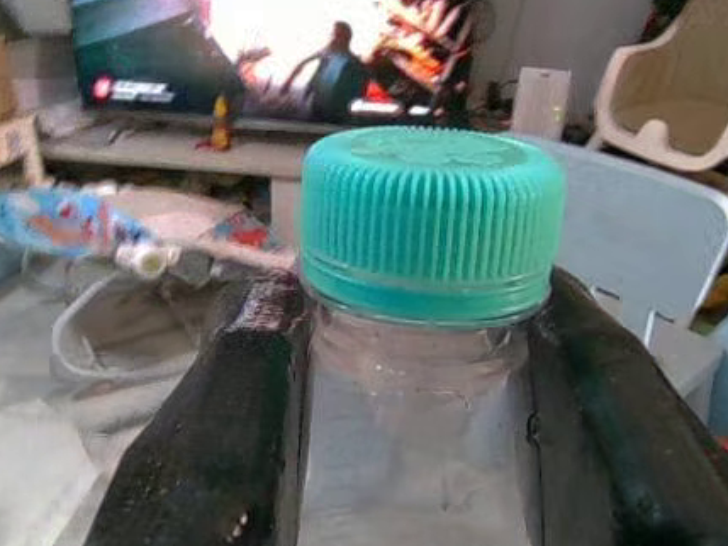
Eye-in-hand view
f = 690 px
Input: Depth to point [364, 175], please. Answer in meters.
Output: approx. 0.07 meters
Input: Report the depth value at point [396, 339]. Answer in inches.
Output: approx. 3 inches
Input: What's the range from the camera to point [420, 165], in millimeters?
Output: approx. 72 millimeters
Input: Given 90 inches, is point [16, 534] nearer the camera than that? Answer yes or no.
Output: yes
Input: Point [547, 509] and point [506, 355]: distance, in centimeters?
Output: approx. 2 centimeters
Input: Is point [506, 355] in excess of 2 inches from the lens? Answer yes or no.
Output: yes
